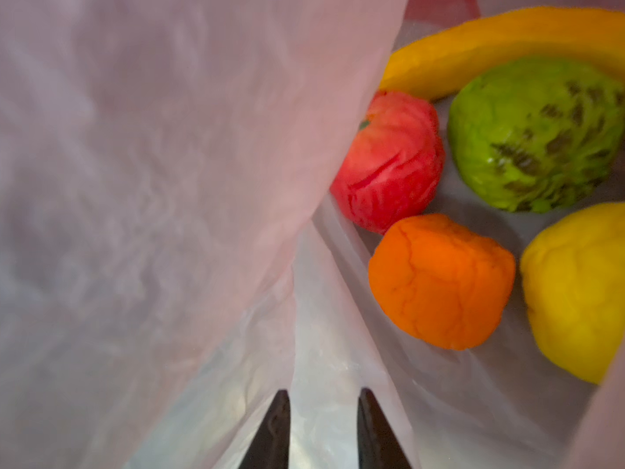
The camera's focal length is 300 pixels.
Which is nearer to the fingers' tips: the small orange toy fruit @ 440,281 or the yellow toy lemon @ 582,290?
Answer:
The small orange toy fruit
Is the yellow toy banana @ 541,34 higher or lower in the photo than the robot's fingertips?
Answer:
Higher
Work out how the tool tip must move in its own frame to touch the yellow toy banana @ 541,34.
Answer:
11.3 centimeters right / 10.7 centimeters up / 11.1 centimeters forward
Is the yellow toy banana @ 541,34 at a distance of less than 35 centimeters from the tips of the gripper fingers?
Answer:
Yes
